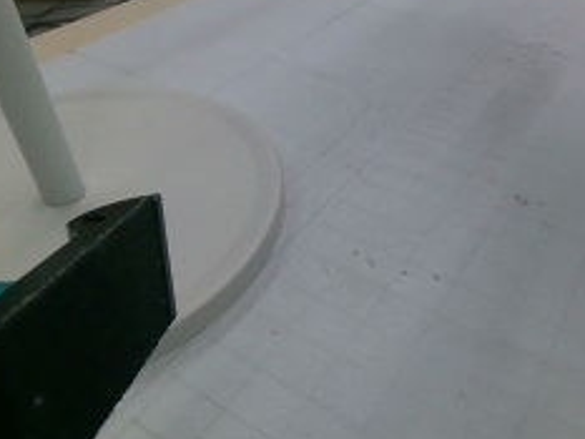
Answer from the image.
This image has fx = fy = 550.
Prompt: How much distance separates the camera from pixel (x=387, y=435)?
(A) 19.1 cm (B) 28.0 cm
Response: (A) 19.1 cm

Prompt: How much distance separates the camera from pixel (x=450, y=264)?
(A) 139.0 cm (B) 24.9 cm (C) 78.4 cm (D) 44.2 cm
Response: (B) 24.9 cm

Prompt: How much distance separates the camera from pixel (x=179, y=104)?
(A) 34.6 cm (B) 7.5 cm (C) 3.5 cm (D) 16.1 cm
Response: (A) 34.6 cm

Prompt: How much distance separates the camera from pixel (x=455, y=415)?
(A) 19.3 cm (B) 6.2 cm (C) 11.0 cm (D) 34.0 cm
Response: (A) 19.3 cm

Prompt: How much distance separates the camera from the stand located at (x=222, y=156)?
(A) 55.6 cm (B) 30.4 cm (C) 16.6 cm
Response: (B) 30.4 cm

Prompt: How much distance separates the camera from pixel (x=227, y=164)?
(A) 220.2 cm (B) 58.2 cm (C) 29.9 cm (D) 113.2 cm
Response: (C) 29.9 cm

